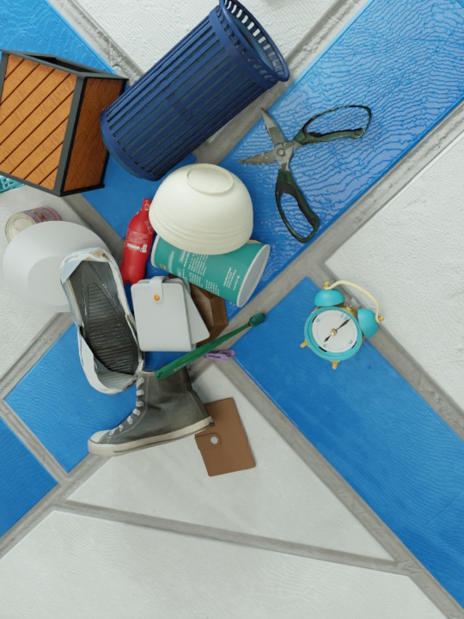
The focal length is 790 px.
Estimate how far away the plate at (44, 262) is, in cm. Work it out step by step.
Edges: (76, 223), (24, 301)
Physical span ≈ 14.8 cm
Span in the image = √((76 − 24)² + (301 − 223)²) = 94 px
Depth = focal length × physical span / span in the image = 790 × 14.8 / 94 = 124.4 cm
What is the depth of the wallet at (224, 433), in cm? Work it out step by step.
Edges: (209, 402), (232, 472)
Physical span ≈ 11.9 cm
Span in the image = √((232 − 209)² + (472 − 402)²) = 74 px
Depth = focal length × physical span / span in the image = 790 × 11.9 / 74 = 127.0 cm
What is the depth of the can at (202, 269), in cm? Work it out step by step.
Edges: (156, 236), (258, 283)
Physical span ≈ 16.4 cm
Span in the image = √((258 − 156)² + (283 − 236)²) = 112 px
Depth = focal length × physical span / span in the image = 790 × 16.4 / 112 = 115.7 cm
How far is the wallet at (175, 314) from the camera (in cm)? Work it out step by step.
Edges: (135, 328), (207, 328)
Physical span ≈ 11.0 cm
Span in the image = 207 − 135 = 72 px
Depth = focal length × physical span / span in the image = 790 × 11.0 / 72 = 120.7 cm
